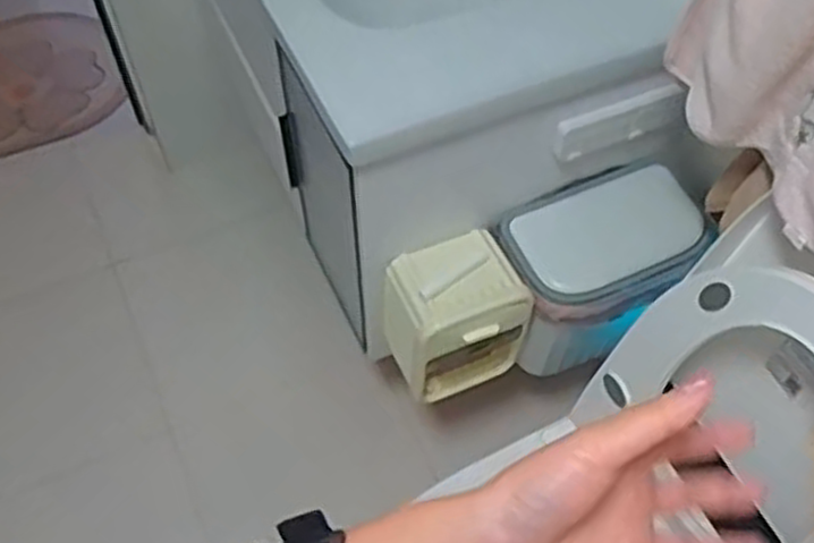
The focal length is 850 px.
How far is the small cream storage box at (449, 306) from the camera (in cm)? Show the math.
Edge pixels: (388, 352), (530, 290)
Physical size ≈ 20.5 cm
Apparent size = √((530 - 388)² + (352 - 290)²) = 155 px
Distance from the camera = focal length · physical size / apparent size = 850 · 20.5 / 155 = 112.4 cm
